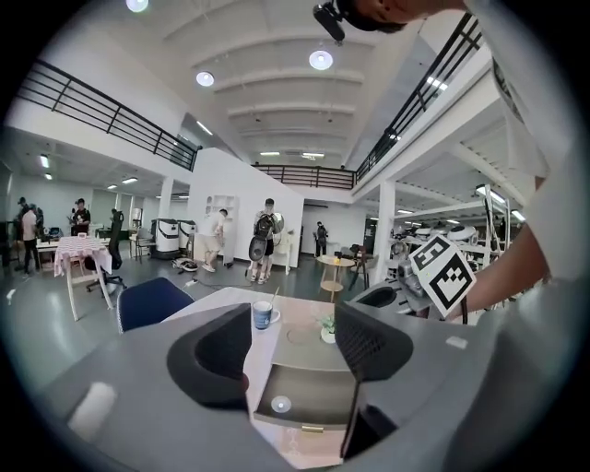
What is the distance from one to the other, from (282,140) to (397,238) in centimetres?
763.9

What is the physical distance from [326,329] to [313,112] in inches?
277.63

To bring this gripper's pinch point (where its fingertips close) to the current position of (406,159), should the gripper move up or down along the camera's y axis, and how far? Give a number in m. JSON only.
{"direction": "up", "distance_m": 1.296}

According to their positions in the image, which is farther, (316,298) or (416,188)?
(416,188)

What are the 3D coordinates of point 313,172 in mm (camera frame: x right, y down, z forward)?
(754, -2455, 5231)

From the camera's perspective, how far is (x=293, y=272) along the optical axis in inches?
142.56

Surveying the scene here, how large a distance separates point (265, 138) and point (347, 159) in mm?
4604

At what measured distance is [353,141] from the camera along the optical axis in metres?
5.086

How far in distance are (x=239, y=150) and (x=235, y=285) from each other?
7.228m

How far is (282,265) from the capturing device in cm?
403.6

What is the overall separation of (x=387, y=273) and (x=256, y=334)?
3063 millimetres

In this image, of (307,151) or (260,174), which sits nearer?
(260,174)

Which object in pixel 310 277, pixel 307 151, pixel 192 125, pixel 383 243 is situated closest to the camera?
pixel 383 243

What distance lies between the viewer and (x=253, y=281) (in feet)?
8.879

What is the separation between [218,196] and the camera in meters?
3.718

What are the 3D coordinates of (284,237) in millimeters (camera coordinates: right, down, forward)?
(-280, 73, 3713)

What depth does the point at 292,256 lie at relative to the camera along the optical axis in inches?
150.89

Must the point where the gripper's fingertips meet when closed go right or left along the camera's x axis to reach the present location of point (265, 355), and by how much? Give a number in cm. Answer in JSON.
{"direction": "left", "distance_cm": 9.8}

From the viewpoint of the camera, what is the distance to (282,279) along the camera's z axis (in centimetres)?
302.0

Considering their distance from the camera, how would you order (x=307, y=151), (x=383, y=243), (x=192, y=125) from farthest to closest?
(x=307, y=151) → (x=192, y=125) → (x=383, y=243)

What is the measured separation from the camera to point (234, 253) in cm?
395.4

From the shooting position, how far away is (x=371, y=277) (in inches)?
112.13

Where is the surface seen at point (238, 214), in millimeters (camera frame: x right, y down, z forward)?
(-1656, -597, 3899)

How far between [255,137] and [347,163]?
524.9 centimetres

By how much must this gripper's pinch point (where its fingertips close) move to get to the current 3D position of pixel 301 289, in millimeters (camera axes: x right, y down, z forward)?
(131, 1019, 2526)

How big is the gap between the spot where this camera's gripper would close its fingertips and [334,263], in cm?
194.7

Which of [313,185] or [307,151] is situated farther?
[307,151]
